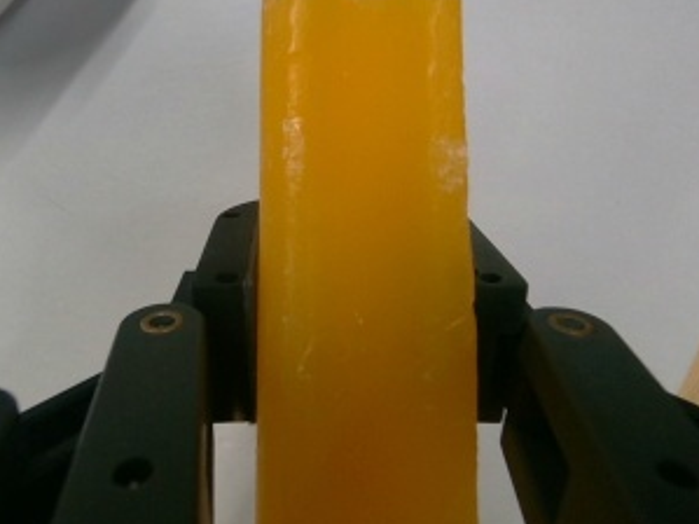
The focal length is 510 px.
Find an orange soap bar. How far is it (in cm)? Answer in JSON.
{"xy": [368, 319], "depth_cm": 7.6}
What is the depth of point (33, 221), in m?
0.178
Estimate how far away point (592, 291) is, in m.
0.180
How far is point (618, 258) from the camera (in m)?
0.182
